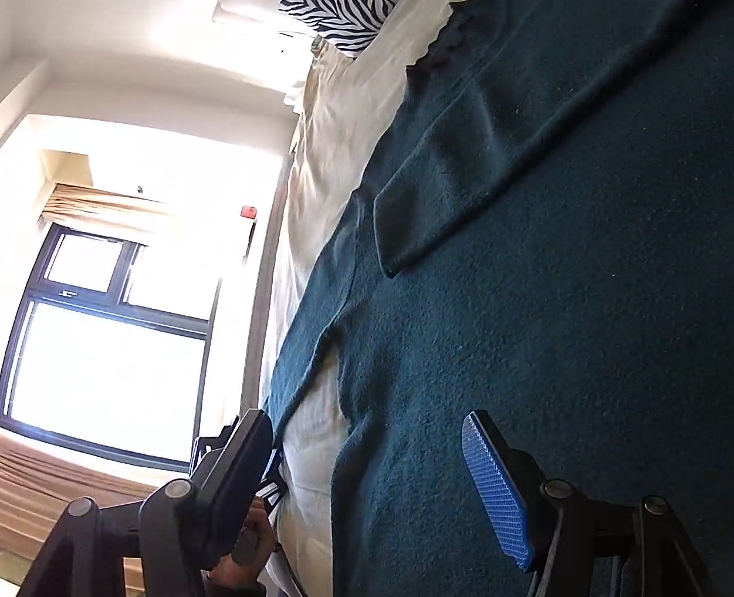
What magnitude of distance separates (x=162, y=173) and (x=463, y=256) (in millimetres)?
2718

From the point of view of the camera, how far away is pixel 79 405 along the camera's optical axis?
6.409ft

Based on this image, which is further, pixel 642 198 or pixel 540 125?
pixel 540 125

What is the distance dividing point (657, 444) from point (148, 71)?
2.829 metres

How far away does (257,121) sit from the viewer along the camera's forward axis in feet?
7.093

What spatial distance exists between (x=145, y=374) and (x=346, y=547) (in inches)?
104.40

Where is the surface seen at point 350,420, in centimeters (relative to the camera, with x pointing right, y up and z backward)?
(-1.4, -10.2, -29.6)

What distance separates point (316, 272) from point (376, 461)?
0.288 m

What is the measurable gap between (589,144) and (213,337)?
8.852 ft

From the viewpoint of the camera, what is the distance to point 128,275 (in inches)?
97.82

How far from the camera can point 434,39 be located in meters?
0.322

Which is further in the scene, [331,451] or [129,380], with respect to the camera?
[129,380]

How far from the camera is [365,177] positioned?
0.387 m

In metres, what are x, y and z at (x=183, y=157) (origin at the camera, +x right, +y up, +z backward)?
(-1.240, 0.982, -2.121)

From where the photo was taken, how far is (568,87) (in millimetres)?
151

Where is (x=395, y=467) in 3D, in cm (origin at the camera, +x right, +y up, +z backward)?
(1.9, -11.1, -22.0)

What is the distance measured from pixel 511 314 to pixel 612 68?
0.466ft

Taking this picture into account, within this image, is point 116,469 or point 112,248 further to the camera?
point 112,248

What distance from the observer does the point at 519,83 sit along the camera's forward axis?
0.186 metres

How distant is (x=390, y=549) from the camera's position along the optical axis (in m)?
0.195

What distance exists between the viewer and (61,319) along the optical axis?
2.109m

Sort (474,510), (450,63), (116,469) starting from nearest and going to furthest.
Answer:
(474,510) → (450,63) → (116,469)

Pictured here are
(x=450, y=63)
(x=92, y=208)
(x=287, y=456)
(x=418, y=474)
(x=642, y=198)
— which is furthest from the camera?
(x=92, y=208)
